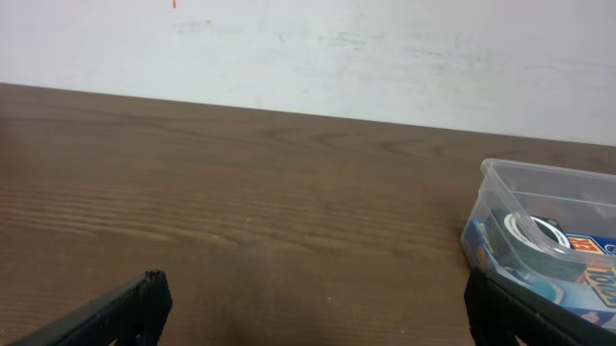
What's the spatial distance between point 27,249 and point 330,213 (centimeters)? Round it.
Roughly 30 cm

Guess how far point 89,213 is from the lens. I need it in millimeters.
Roughly 324 mm

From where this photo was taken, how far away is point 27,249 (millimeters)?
Roughly 280 mm

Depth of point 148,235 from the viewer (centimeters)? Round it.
Roughly 31 cm

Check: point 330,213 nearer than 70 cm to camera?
Yes

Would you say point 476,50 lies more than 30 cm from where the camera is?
Yes

